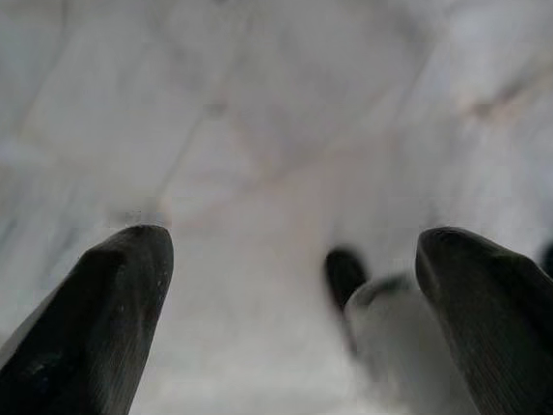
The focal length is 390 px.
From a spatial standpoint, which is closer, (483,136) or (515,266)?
(515,266)

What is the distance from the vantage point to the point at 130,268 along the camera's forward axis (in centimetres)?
7.3

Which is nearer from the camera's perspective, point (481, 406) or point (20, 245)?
point (481, 406)

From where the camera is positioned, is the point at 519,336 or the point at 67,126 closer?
the point at 519,336

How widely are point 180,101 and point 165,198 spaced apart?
0.201 m

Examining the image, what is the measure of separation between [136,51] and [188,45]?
115 mm

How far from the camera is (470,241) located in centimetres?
8.5

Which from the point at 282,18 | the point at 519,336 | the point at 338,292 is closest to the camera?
the point at 519,336

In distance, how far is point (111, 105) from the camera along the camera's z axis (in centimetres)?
81.9

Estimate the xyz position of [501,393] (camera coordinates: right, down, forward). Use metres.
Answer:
(0.039, 0.032, 0.068)

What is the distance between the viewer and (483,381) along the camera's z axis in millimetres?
74

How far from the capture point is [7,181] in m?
0.831

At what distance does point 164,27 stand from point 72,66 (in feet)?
0.714

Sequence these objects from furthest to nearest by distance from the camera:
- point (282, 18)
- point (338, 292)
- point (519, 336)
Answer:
point (282, 18) > point (338, 292) > point (519, 336)

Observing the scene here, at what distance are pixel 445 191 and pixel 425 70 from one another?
0.229 meters

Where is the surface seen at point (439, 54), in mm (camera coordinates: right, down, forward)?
(302, -284, 734)

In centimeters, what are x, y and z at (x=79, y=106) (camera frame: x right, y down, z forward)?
(-42.2, -21.6, 82.7)

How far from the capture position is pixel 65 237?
0.802m

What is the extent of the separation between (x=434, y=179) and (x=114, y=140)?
63.4 cm

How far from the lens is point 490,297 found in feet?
0.232

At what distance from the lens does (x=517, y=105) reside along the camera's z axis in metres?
0.701

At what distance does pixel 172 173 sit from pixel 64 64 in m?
0.356

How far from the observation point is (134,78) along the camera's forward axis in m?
0.819
